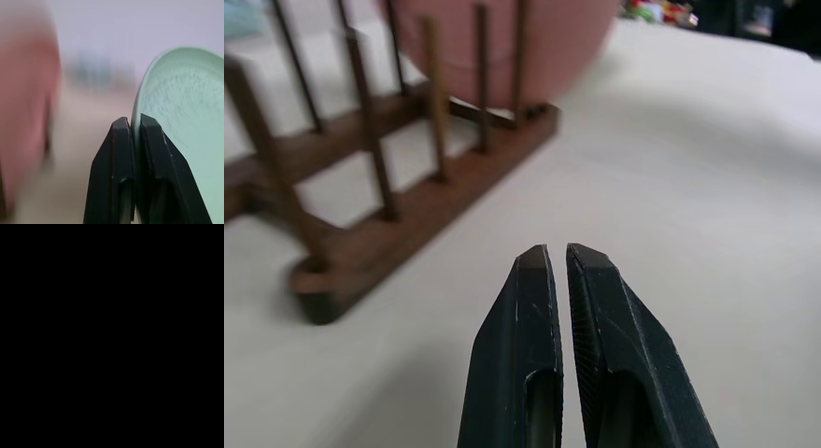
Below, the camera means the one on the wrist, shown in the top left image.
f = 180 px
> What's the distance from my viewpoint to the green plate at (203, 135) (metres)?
Around 0.142 m.
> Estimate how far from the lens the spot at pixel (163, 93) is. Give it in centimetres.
The spot at pixel (163, 93) sits about 13.4 cm away.
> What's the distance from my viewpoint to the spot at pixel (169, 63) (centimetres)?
About 14.1 cm from the camera.
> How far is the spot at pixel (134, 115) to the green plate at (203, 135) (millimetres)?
It's about 84 mm.
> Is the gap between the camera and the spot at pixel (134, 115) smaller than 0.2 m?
yes
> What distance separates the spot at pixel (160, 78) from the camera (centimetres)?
It's about 13.5 cm away.
